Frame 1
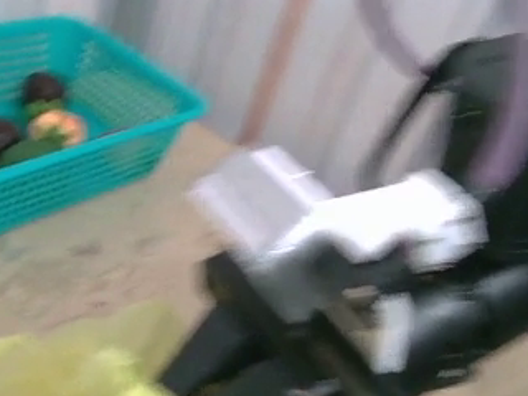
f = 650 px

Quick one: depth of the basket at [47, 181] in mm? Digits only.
598
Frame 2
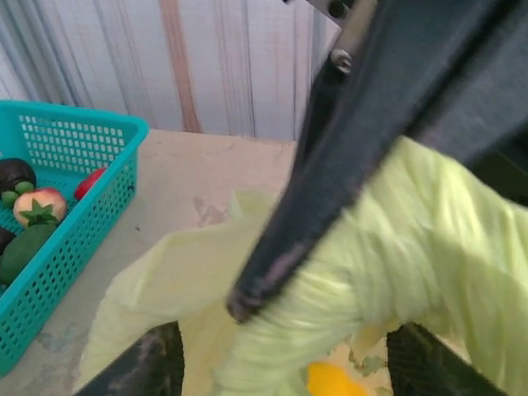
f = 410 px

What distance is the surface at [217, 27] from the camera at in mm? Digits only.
632
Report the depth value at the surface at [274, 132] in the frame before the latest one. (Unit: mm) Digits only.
926
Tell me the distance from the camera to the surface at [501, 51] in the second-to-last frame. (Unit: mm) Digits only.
237
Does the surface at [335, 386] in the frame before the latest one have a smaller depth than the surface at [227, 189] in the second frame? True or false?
true
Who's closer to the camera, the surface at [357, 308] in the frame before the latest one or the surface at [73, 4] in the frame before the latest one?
surface at [357, 308] in the frame before the latest one
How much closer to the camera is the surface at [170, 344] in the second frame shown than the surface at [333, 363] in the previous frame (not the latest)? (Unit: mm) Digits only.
125
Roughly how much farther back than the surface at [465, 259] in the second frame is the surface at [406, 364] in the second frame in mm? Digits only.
23
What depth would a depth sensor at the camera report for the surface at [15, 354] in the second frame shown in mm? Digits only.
416
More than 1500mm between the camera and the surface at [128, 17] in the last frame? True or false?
false
